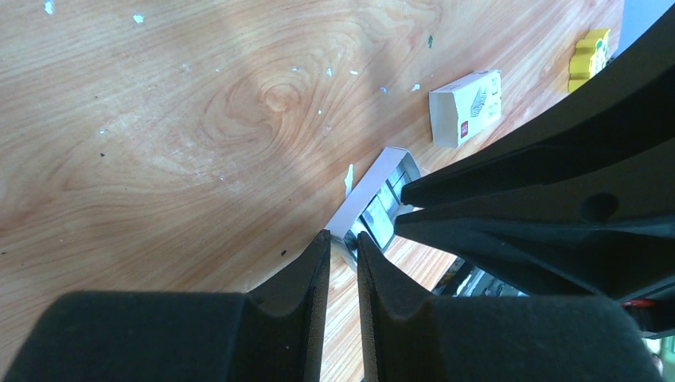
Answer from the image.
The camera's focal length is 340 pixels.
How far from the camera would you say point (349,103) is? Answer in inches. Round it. Around 6 in
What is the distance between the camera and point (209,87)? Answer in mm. Around 106 mm
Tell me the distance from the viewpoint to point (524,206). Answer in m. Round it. Around 0.11 m
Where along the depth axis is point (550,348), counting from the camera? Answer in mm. Around 31 mm
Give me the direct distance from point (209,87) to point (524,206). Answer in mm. Around 105 mm
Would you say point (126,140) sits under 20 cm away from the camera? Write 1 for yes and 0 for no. 1
